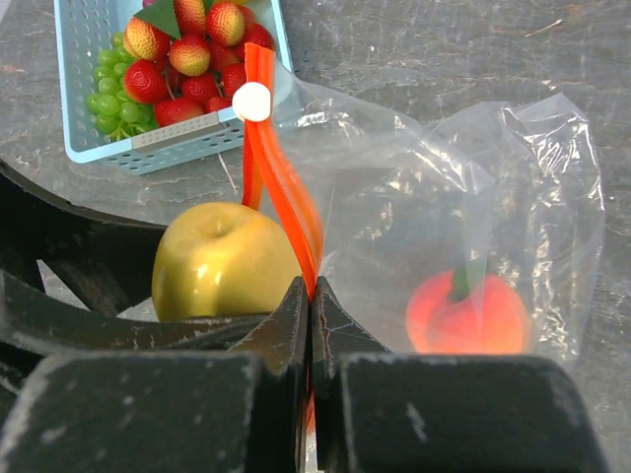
(1) Output the position of the white slider relative to the camera: x, y, z in inches, axes x right, y down, z forward.
Solution: (-1.0, -2.3, 6.2)
